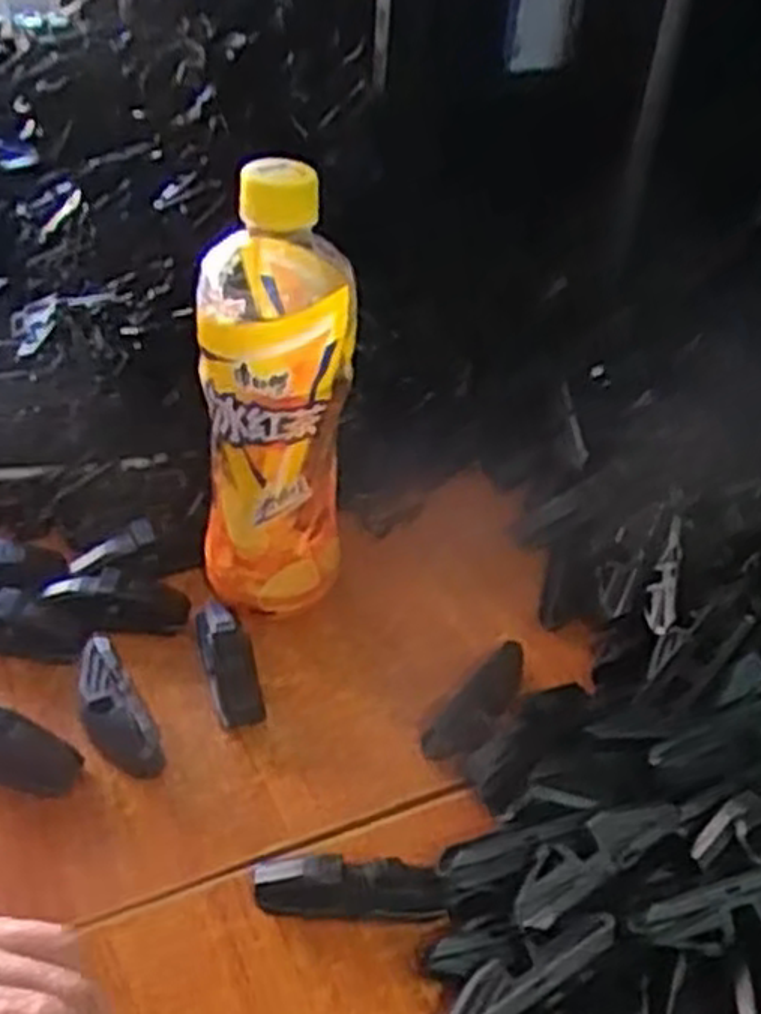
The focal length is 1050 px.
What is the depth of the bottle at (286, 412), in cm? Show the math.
Edge pixels: (274, 157), (274, 613)
Real span: about 20.5 cm
Span in pixels = 613 - 157 = 456 px
Distance = focal length * real span / span in pixels = 1050 * 20.5 / 456 = 47.2 cm
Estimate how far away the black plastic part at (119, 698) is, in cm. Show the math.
Edge pixels: (86, 642), (159, 775)
Real span: about 6.6 cm
Span in pixels = sqrt((159 - 86)^2 + (775 - 642)^2) = 152 px
Distance = focal length * real span / span in pixels = 1050 * 6.6 / 152 = 45.6 cm
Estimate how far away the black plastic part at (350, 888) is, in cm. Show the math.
Edge pixels: (252, 882), (446, 893)
Real span: about 7.4 cm
Span in pixels = sqrt((446 - 252)^2 + (893 - 882)^2) = 194 px
Distance = focal length * real span / span in pixels = 1050 * 7.4 / 194 = 40.1 cm
